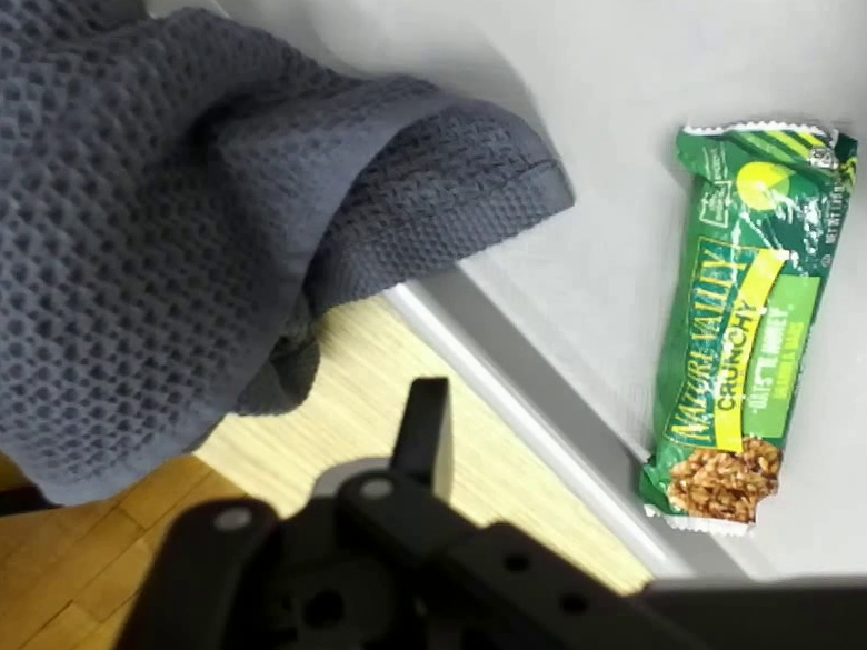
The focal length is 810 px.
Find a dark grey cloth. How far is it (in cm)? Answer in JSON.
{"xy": [216, 187], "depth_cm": 20.9}
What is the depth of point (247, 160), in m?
0.211
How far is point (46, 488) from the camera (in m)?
0.218
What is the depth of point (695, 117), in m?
0.239
